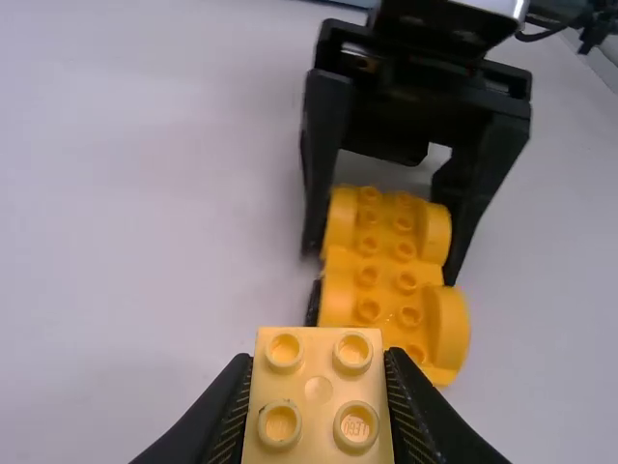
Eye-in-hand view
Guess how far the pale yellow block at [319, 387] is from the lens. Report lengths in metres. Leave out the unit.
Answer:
0.087
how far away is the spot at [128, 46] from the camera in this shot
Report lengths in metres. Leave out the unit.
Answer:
0.286
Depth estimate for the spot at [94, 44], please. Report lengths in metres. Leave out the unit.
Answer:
0.280
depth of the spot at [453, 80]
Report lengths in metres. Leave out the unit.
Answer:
0.166
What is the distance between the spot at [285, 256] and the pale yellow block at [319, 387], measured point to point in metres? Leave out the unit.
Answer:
0.101
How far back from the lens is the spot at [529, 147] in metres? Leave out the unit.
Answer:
0.283
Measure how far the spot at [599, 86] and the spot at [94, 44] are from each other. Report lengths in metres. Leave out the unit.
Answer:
0.461
